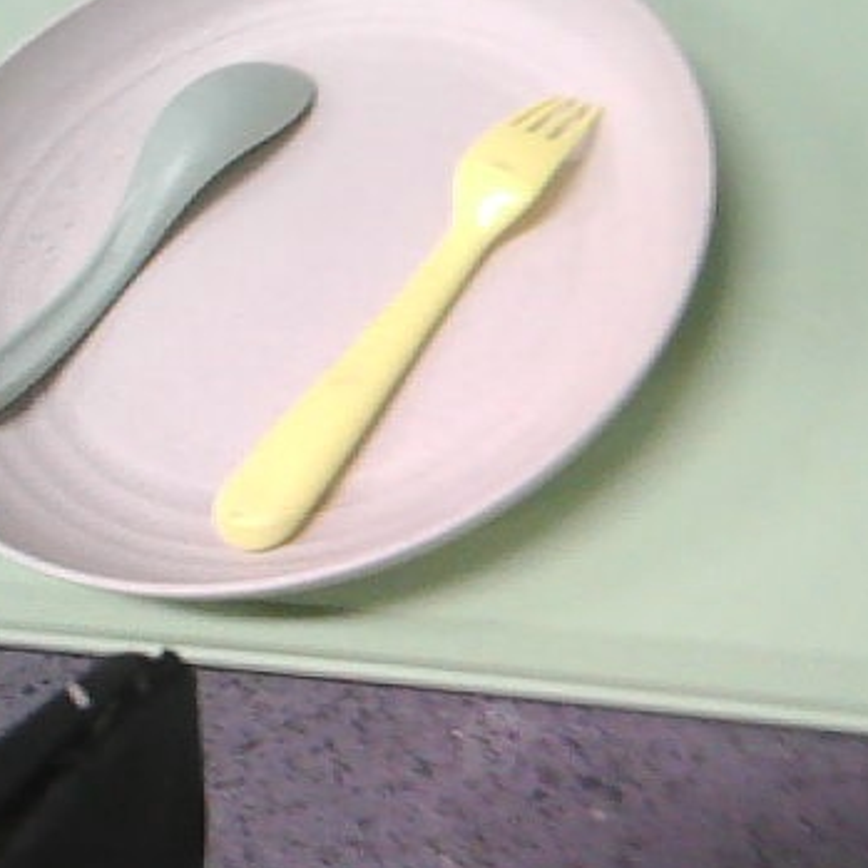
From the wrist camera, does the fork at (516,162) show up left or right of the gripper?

From what I can see, left.

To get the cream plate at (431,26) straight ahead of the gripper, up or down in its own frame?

In the gripper frame, pointing straight at the cream plate at (431,26) requires the gripper to move up.

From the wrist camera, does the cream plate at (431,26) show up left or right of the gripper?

From what I can see, left.

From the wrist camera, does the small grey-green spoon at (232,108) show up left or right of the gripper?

From what I can see, left.

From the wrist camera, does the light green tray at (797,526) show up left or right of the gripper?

From what I can see, right.

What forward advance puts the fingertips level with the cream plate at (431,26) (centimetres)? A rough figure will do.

I'd say 29 centimetres.

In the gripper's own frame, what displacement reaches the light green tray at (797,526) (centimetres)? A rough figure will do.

It's 5 centimetres right, 5 centimetres down and 15 centimetres forward in the gripper's frame.

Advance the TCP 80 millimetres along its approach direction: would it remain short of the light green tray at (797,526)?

yep

